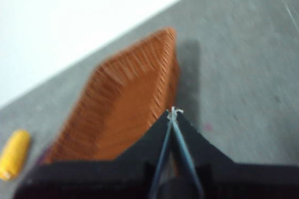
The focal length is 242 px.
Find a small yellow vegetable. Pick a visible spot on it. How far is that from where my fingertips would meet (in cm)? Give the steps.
Where the fingertips would meet: at (176, 127), depth ≈ 12.3 cm
Small yellow vegetable: at (14, 154), depth ≈ 51.4 cm
Ahead = object depth - fingertip depth = 51.4 - 12.3 = 39.1 cm
Right of the fingertips ≈ -34.0 cm
Down from the fingertips ≈ 15.2 cm
Straight-line distance = sqrt(ahead^2 + right^2 + down^2) = sqrt(39.1^2 + (-34.0)^2 + 15.2^2) = 54.0 cm
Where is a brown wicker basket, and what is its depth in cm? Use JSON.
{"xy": [122, 102], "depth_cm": 44.1}
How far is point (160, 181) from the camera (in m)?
0.086
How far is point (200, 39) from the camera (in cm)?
49.0
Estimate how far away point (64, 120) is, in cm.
56.6
